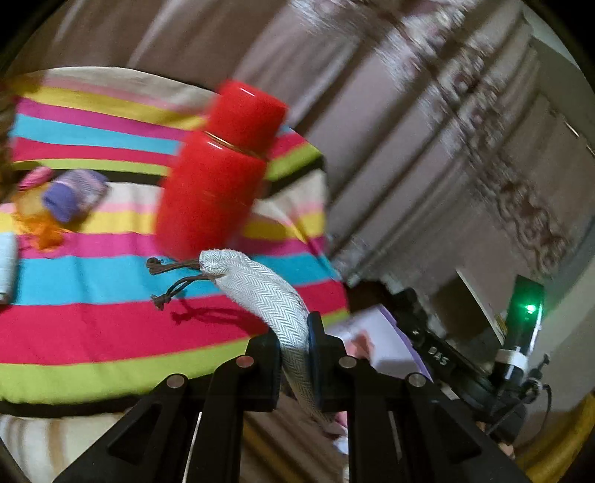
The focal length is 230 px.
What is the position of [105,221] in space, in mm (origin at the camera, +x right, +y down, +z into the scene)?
(-265, -48, 240)

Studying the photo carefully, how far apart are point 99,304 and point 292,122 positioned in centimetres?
63.4

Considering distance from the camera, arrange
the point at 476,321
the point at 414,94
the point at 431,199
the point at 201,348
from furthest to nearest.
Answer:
the point at 476,321, the point at 431,199, the point at 414,94, the point at 201,348

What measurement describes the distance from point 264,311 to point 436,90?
0.944 metres

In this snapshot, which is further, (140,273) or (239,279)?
(140,273)

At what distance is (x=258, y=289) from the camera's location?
4.86 inches

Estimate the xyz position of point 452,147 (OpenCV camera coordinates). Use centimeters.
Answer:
(71.1, -48.6, 75.8)

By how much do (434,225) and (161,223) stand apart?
168.6cm

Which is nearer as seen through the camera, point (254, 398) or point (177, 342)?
point (254, 398)

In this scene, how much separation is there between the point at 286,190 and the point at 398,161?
1.756 feet

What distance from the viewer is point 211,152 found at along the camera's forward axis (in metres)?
0.203

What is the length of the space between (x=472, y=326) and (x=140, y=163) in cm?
215.3

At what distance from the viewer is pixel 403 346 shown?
17.10 inches

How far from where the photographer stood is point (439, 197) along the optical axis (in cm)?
107.0

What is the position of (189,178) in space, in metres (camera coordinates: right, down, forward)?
(-0.110, -0.081, 0.214)

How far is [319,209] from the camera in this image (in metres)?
0.462

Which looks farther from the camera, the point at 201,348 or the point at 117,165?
the point at 117,165

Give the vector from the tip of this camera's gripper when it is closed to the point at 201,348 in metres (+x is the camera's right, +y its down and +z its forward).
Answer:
(-0.100, 0.066, 0.092)

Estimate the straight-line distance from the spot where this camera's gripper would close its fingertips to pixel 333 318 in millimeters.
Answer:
260

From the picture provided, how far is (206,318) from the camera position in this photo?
250mm

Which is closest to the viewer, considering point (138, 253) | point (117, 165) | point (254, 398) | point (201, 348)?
point (254, 398)

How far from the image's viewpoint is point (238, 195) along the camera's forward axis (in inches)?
9.40

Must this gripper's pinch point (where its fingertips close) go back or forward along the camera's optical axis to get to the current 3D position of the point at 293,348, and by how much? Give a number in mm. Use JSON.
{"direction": "back", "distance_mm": 29}

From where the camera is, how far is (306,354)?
0.101m

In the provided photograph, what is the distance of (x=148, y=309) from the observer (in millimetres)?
212

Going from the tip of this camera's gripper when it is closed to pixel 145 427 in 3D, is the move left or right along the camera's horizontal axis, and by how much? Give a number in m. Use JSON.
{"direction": "left", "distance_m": 0.045}

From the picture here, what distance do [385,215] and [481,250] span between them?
1.000m
